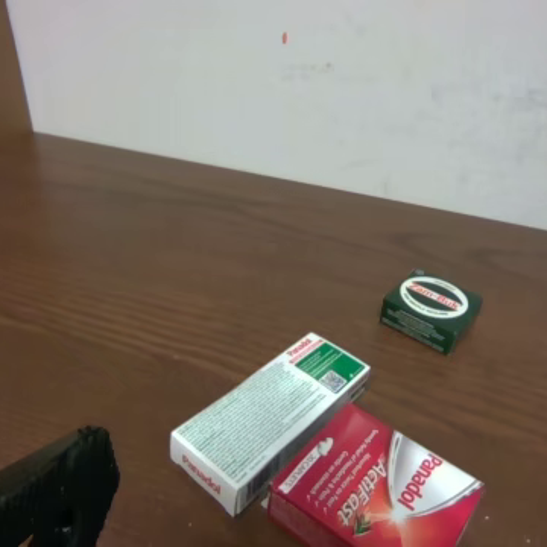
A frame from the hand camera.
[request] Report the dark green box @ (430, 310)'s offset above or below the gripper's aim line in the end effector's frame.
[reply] 121 millimeters down
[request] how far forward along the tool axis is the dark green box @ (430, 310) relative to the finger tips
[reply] about 261 millimeters
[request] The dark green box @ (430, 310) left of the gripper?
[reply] no
